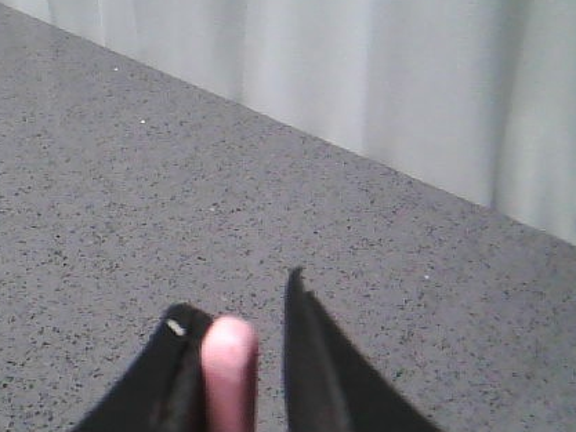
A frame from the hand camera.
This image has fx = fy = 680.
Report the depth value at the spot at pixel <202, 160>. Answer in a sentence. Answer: From where the picture was taken, the spot at pixel <202, 160> is about 57.5 cm away.
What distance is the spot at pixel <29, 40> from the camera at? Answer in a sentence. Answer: The camera depth at the spot at pixel <29, 40> is 72.3 cm.
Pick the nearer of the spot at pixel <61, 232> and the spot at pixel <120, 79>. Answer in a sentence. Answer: In the comparison between the spot at pixel <61, 232> and the spot at pixel <120, 79>, the closer to the camera is the spot at pixel <61, 232>.
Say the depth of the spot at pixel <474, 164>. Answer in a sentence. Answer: From where the picture was taken, the spot at pixel <474, 164> is about 54.5 cm away.
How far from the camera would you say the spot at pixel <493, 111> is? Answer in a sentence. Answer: Seen from the camera, the spot at pixel <493, 111> lies at a depth of 51.2 cm.
